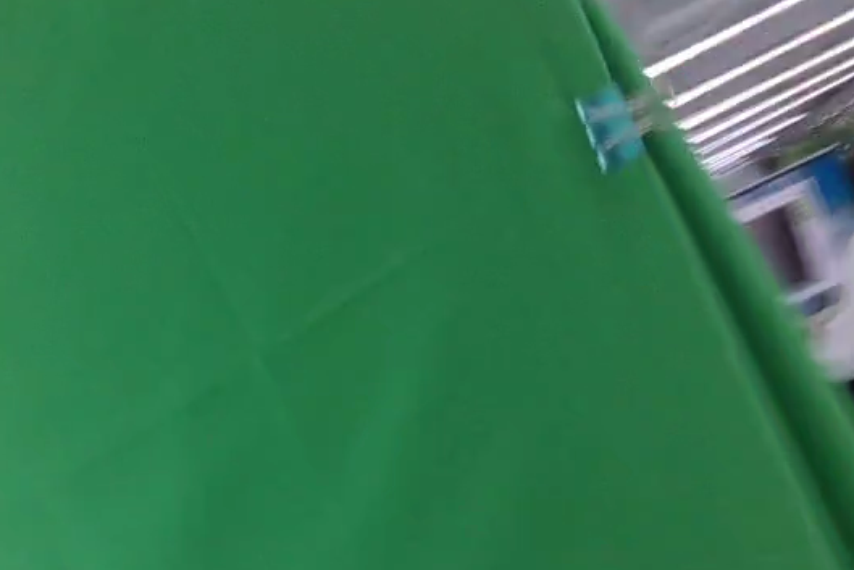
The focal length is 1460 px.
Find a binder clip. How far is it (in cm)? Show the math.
Pixel: (643, 108)
Edges: (588, 138), (662, 105)
Span in the image = sqrt((662 - 588)^2 + (138 - 105)^2) = 81 px
Actual span: about 2.8 cm
Distance from the camera = focal length * actual span / span in the image = 1460 * 2.8 / 81 = 50.5 cm
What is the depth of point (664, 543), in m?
0.512
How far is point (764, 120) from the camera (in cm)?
390.2
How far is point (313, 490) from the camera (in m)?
0.534
